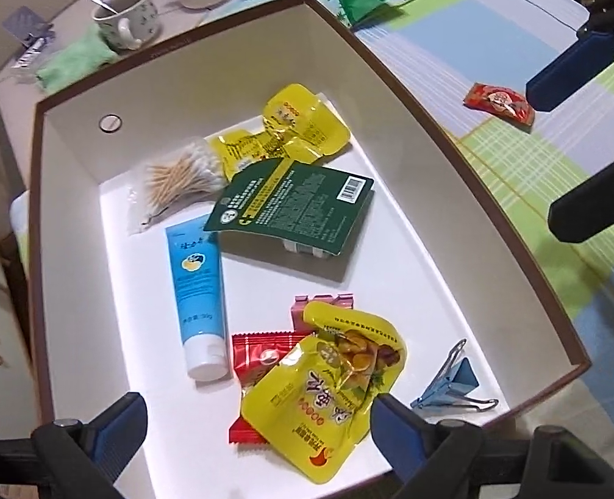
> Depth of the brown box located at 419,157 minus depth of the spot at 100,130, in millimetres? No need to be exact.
-93
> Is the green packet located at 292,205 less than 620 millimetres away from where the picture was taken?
Yes
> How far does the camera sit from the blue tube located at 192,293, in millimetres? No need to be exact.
313
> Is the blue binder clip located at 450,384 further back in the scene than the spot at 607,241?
No
